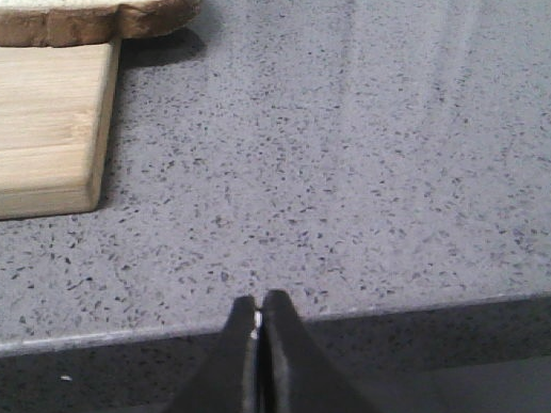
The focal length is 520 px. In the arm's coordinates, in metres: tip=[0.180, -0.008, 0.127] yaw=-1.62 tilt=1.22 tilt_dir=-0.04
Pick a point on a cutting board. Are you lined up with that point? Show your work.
Cutting board: at (15, 120)
Where the gripper would land if it went straight down: (274, 396)
Offset right in the image ≈ -0.095 m
Offset up in the image ≈ 0.102 m
Image right, in the arm's axes = (cos(yaw), sin(yaw)) = (cos(-1.62), sin(-1.62)) = (-0.049, -0.999)
Image up, in the arm's axes = (-sin(yaw), cos(yaw)) = (0.999, -0.049)
Move = offset right × image right + offset up × image up = -0.095 × (-0.049, -0.999) + 0.102 × (0.999, -0.049) = (0.107, 0.090) m
New position = tip + move = (0.180, -0.008) + (0.107, 0.090) = (0.287, 0.082) m
Distance to move = √(0.107² + 0.090²) = 0.140 m
Lined up (within 0.02 m)? 0.140 ≥ 0.02, so no
